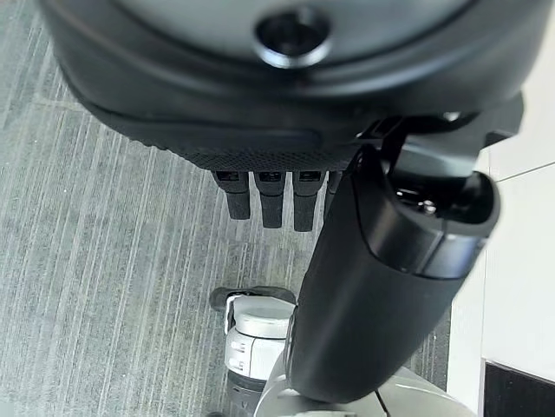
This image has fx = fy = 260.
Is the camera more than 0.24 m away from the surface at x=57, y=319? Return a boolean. true
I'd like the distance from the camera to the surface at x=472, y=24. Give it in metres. I'd say 0.041 m.
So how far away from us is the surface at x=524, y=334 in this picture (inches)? Estimated at 19.3 in.
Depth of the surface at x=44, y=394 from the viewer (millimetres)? I'd say 502 mm.
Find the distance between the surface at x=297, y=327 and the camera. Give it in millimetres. 81 mm or so.
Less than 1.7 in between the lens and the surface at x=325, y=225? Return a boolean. false
